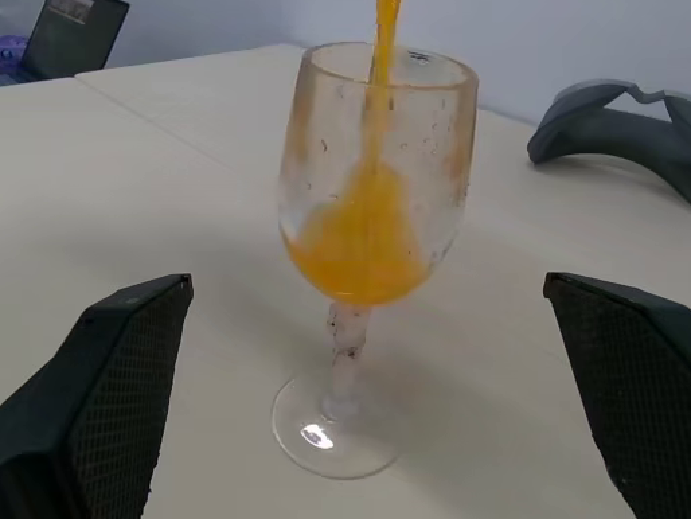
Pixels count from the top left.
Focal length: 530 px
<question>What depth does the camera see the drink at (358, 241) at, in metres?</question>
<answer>approx. 0.180 m</answer>
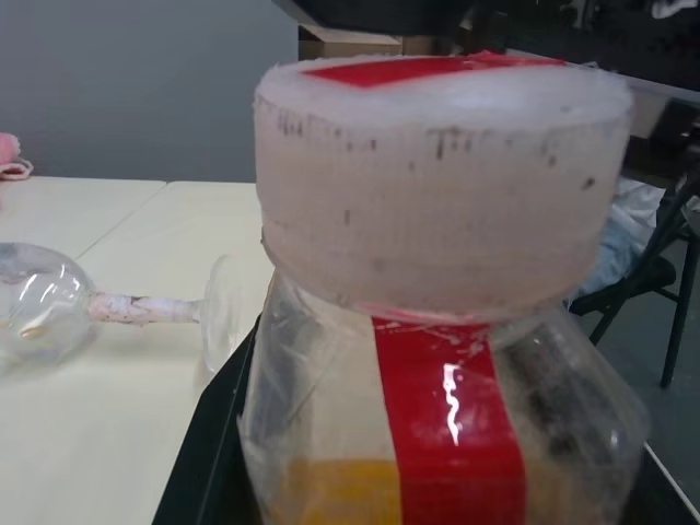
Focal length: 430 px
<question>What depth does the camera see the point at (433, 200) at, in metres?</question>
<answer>approx. 0.078 m</answer>
